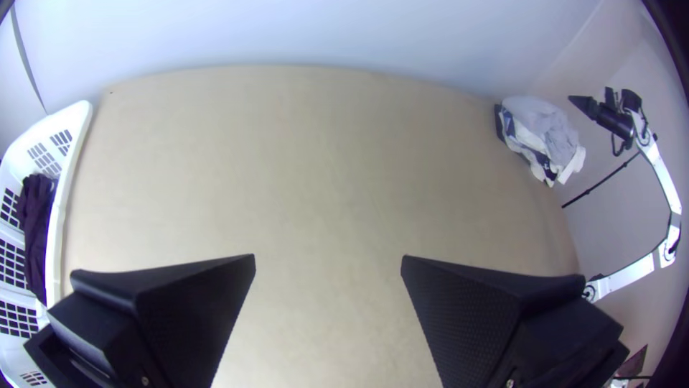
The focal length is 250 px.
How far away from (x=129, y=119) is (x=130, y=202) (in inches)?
6.29

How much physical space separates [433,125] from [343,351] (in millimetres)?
452

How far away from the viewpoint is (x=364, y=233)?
32.0 cm

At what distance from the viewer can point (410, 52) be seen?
22.61 inches

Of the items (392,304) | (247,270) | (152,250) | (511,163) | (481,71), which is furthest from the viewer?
(481,71)

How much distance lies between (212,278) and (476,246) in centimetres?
41.9

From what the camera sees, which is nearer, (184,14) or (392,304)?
(392,304)

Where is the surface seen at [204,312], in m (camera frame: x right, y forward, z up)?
(-0.039, 0.065, -0.036)

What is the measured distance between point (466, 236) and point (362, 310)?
0.23m

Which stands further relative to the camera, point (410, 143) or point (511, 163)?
point (511, 163)

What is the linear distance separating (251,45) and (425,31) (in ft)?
1.45

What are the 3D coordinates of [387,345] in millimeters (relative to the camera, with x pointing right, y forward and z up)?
(73, 259, -180)

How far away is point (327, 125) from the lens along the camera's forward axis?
0.39 metres

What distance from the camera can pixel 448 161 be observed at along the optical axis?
17.24 inches

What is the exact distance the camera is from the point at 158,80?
13.64 inches

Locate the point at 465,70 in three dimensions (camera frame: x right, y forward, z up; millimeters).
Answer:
(467, 660, 433)

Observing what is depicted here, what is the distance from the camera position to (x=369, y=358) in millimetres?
248

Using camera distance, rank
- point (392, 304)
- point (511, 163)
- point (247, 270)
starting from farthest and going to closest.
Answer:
point (511, 163) > point (392, 304) > point (247, 270)

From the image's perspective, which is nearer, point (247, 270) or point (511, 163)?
point (247, 270)

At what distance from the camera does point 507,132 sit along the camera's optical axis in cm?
53.3

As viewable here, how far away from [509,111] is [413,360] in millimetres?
679

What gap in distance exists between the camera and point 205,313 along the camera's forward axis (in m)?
0.07

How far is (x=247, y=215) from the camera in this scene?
28.9 centimetres
